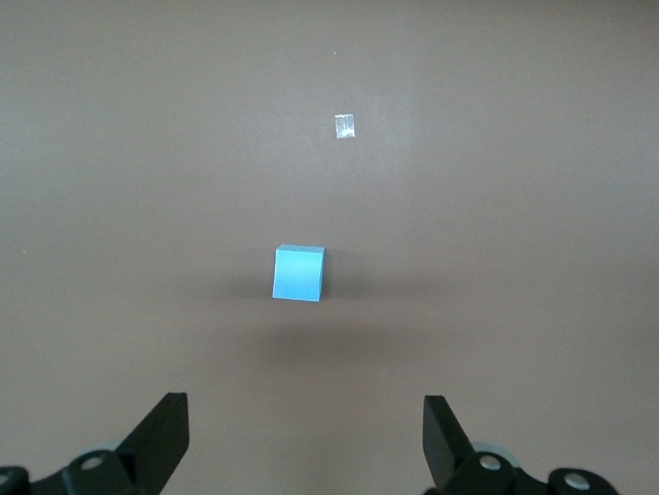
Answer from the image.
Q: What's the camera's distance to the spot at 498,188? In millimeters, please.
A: 533
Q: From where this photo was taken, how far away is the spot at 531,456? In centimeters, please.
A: 59.0
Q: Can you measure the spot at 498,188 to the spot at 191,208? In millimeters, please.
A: 415
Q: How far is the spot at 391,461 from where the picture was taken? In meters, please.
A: 0.592
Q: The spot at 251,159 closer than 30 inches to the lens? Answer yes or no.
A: Yes
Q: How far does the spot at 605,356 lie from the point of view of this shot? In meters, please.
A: 0.566
